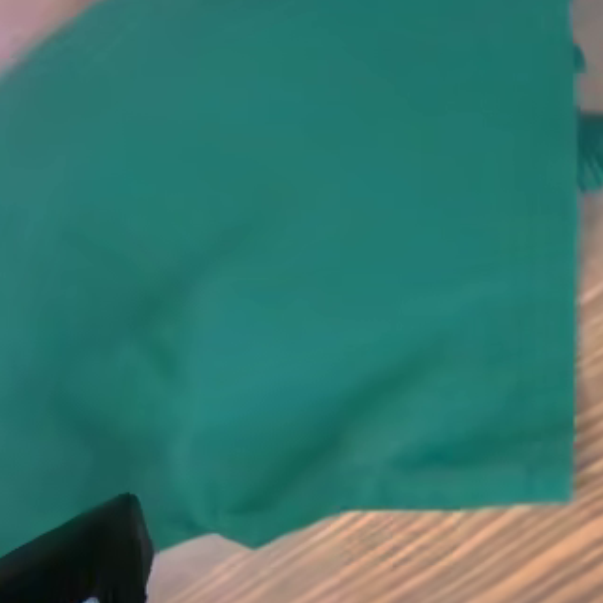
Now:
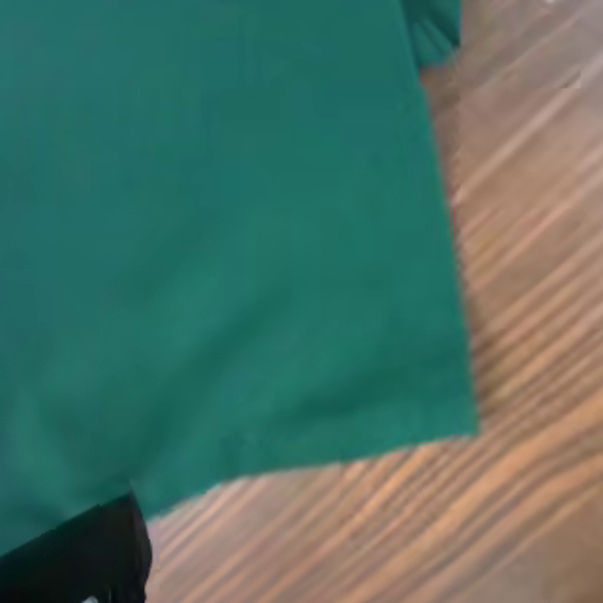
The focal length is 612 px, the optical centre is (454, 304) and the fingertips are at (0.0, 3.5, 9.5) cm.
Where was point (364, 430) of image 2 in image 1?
[470, 484]
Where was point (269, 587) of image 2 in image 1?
out of view
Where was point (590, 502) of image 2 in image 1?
out of view
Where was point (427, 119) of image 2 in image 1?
[575, 229]
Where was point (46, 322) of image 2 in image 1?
[223, 357]
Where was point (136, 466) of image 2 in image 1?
[269, 491]
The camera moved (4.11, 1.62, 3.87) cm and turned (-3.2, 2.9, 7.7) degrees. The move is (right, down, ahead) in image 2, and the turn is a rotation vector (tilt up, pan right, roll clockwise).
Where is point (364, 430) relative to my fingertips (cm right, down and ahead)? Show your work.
Match in image 1: (470, 484)
Lens distortion: small
With the camera's turn undone = (470, 484) rotated by (3.2, -2.9, -7.7) degrees = (460, 446)
Disparity in x = 460 - 364 = 96 px
Pixels from centre = 460 - 454 = 6 px
Depth = (focal length * move right - pixels from centre * move ahead) / disparity = (612 * 4.11 - 6 * 3.87) / 96 = (2515.32 - 23.22) / 96 = 2492.1 / 96 = 26.0 cm
Right of the camera = (x - centre x) * depth / focal length = (364 - 454) * 26.0 / 612 = -3.8 cm
Down from the camera = (y - centre y) * depth / focal length = (430 - 304) * 26.0 / 612 = 5.4 cm
Offset = (right, down, depth) - fingertips = (-3.8, 5.4, 26.0) - (0.0, 3.5, 9.5) = (-3.8, 1.9, 16.5) cm
Between the fingers? no
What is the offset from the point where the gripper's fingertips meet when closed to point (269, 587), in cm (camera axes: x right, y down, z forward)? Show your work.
Match in image 1: out of view, so can't triangulate
Depth ≈ 28.9 cm
Right of the camera ≈ -8.8 cm
Down from the camera ≈ 13.5 cm
Offset = (right, down, depth) - fingertips = (-8.8, 13.5, 28.9) - (0.0, 3.5, 9.5) = (-8.8, 10.0, 19.4) cm
Between the fingers? no
